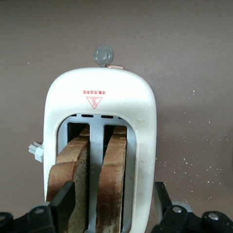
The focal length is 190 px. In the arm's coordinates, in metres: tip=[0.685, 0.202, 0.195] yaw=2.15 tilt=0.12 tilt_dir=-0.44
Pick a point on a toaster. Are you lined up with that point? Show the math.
Toaster: at (141, 126)
Where the gripper would land: (114, 189)
Gap right in the picture ≈ 0.022 m
Gap up in the picture ≈ 0.049 m
Picture right, in the arm's axes = (cos(yaw), sin(yaw)) = (cos(2.15), sin(2.15)) = (-0.547, 0.837)
Picture up, in the arm's axes = (-sin(yaw), cos(yaw)) = (-0.837, -0.547)
Move = gap right · picture right + gap up · picture up = 0.022 · (-0.547, 0.837) + 0.049 · (-0.837, -0.547) = (-0.053, -0.008) m
Goal = tip + move = (0.685, 0.202) + (-0.053, -0.008) = (0.632, 0.194) m
Length of the move = √((-0.053)² + (-0.008)²) = 0.054 m
Lined up (within 0.02 m)? 0.054 ≥ 0.02, so no
